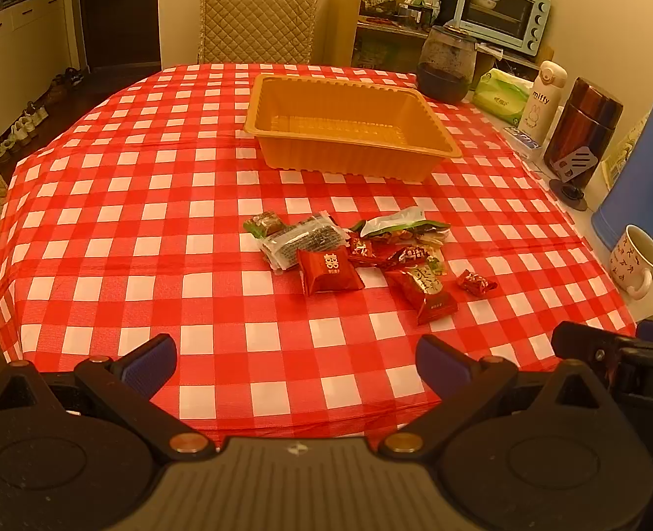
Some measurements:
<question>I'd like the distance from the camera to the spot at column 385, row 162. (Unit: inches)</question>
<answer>That's 17.6 in.</answer>
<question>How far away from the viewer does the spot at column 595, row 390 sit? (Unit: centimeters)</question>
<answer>It's about 7.0 cm away.</answer>
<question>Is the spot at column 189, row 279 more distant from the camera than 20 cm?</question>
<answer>yes</answer>
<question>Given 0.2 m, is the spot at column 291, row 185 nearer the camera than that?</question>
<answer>no</answer>
